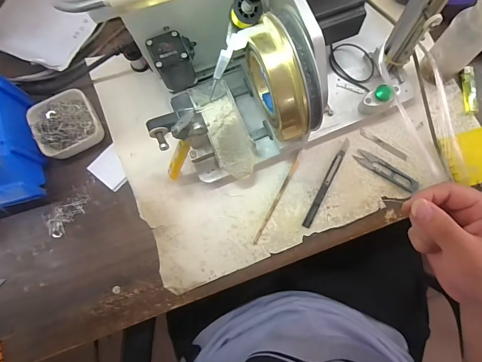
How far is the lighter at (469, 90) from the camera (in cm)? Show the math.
Edges: (466, 66), (471, 114)
Real size: about 7.7 cm
Size in the image = sqrt((471 - 466)^2 + (114 - 66)^2) = 48 px
Focal length: about 310 px
Depth = focal length * real size / size in the image = 310 * 7.7 / 48 = 49.7 cm
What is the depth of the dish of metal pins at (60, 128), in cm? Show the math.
Edges: (34, 140), (95, 111)
Real size: about 9.6 cm
Size in the image = sqrt((95 - 34)^2 + (140 - 111)^2) = 68 px
Depth = focal length * real size / size in the image = 310 * 9.6 / 68 = 43.8 cm
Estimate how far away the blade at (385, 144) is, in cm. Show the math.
Edges: (359, 130), (407, 159)
Real size: about 8.4 cm
Size in the image = sqrt((407 - 359)^2 + (159 - 130)^2) = 56 px
Depth = focal length * real size / size in the image = 310 * 8.4 / 56 = 46.5 cm
